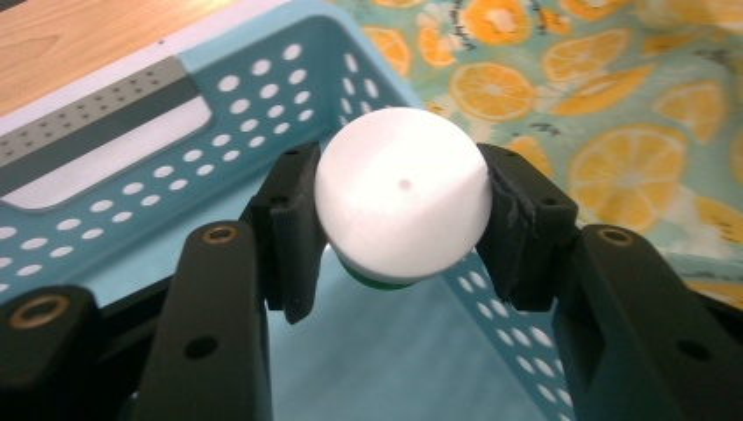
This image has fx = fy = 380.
Planning a pinch grasp on the white round-capped bottle: how wide is it? No need to be exact. Answer in a sentence.
The real width of the white round-capped bottle is roughly 4cm.
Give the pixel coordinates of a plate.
I don't see the plate anywhere in the frame.
Give the pixel coordinates of the blue perforated basket.
(263, 97)
